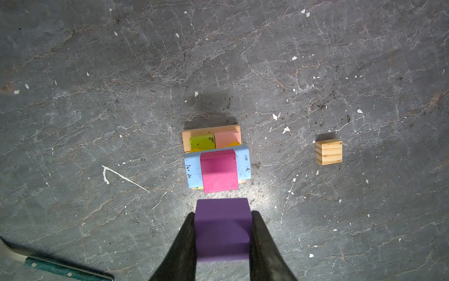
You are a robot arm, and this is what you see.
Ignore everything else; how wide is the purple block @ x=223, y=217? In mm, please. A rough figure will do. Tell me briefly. The purple block @ x=223, y=217 has a width of 28 mm.
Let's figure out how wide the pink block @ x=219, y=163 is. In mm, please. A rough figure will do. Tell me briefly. The pink block @ x=219, y=163 is approximately 29 mm in width.
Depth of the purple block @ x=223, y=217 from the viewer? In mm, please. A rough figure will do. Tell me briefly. The depth of the purple block @ x=223, y=217 is 80 mm.
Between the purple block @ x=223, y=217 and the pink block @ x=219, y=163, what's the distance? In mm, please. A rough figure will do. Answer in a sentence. The actual distance between the purple block @ x=223, y=217 and the pink block @ x=219, y=163 is close to 52 mm.
